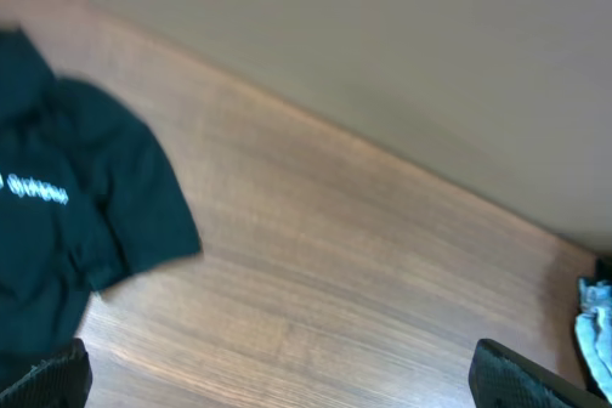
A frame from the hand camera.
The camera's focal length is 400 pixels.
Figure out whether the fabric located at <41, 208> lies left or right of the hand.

left

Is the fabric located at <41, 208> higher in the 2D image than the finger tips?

yes

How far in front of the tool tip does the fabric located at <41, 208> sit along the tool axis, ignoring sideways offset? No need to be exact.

297 mm

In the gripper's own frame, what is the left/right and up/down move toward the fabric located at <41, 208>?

250 mm to the left and 95 mm down

